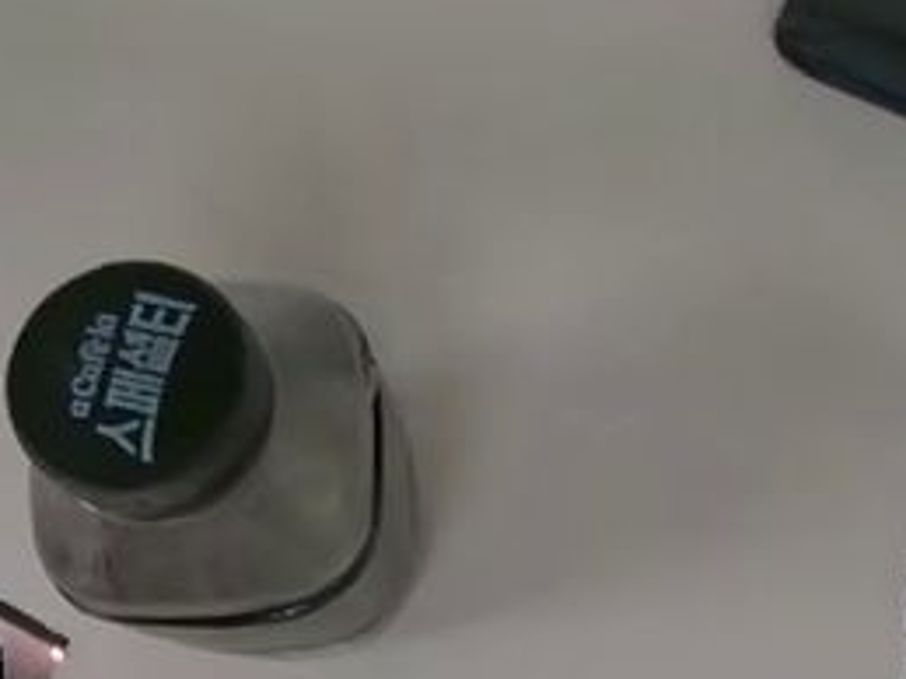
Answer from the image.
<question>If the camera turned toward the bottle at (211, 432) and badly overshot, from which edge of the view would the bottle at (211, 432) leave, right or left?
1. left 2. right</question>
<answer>2.</answer>
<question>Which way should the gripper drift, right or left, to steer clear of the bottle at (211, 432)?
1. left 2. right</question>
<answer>2.</answer>
